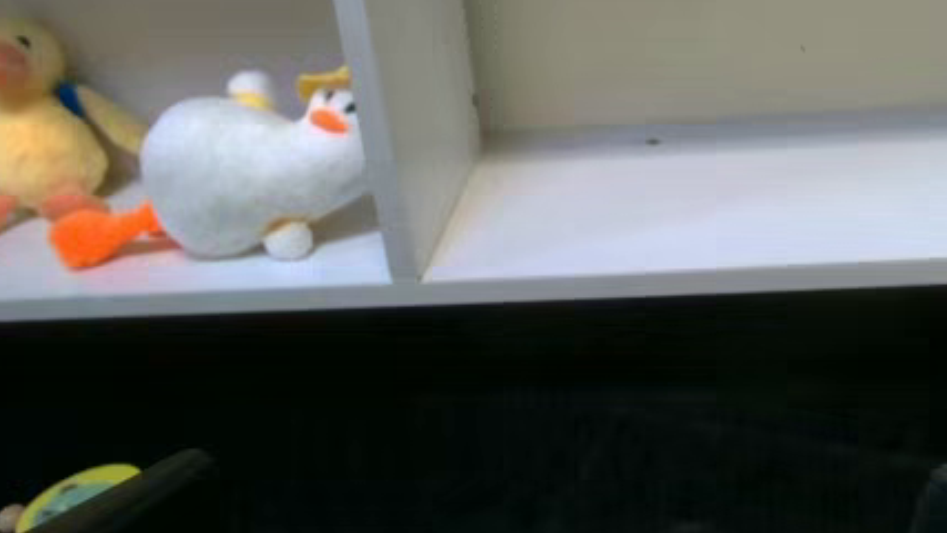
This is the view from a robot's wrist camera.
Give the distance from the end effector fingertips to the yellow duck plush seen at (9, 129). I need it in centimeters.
44.7 centimeters
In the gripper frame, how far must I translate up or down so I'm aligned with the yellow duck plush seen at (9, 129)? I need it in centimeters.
down: 6.0 centimeters
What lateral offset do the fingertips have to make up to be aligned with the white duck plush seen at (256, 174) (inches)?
left: 5.8 inches
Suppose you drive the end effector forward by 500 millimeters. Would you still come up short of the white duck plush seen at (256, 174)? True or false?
false
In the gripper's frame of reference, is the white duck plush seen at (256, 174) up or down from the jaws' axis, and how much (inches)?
down: 2.1 inches
